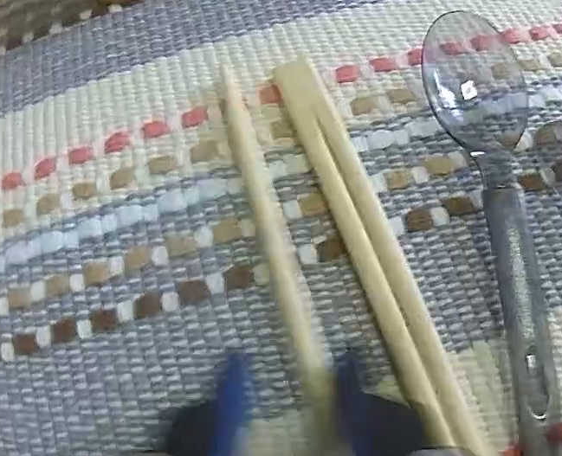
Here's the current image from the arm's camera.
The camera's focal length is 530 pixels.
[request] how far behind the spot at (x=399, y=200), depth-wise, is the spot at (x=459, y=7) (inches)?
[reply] Approx. 1.3 inches.
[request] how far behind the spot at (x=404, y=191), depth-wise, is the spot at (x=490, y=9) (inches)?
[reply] Approx. 1.2 inches.
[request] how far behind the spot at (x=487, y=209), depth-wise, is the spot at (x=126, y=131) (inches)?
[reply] Approx. 0.9 inches.
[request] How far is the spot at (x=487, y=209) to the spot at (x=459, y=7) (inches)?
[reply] Approx. 3.4 inches.
